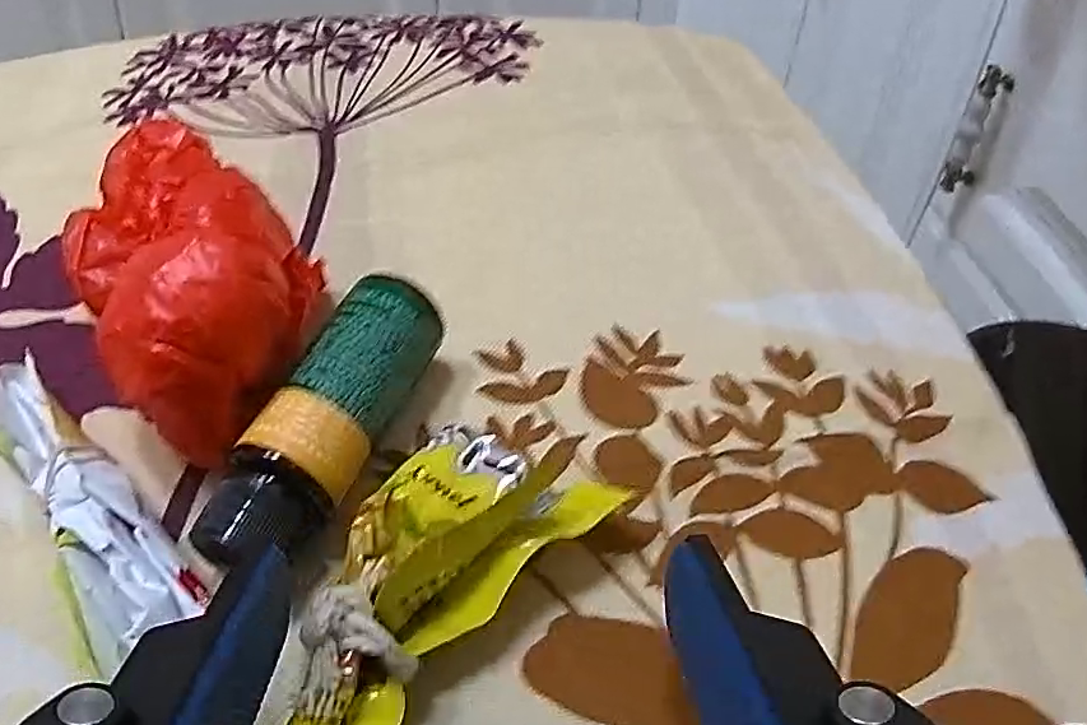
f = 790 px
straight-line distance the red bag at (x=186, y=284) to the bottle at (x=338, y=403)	4 centimetres
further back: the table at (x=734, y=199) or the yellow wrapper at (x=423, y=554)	the table
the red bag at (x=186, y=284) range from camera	14 centimetres
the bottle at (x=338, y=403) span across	2 centimetres
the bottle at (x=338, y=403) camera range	15 centimetres
